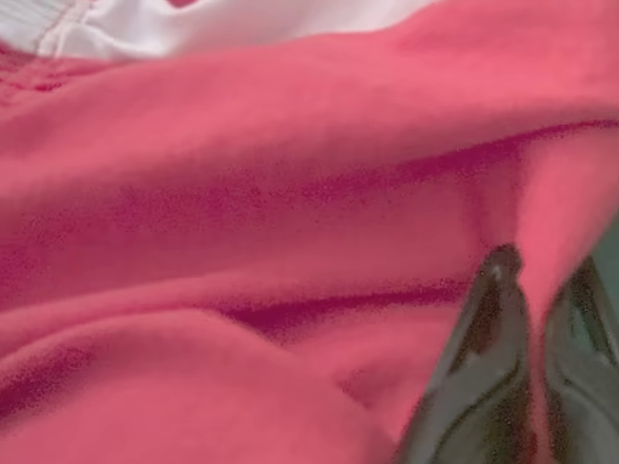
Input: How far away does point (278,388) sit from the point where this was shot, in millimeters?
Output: ~94 millimeters
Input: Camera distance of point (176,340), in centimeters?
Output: ~10.2 centimeters
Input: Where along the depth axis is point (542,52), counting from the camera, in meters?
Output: ~0.099 meters
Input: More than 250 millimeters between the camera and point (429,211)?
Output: no
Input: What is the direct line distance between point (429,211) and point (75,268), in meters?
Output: ~0.054 meters
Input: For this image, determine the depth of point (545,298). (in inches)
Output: ~3.3 inches
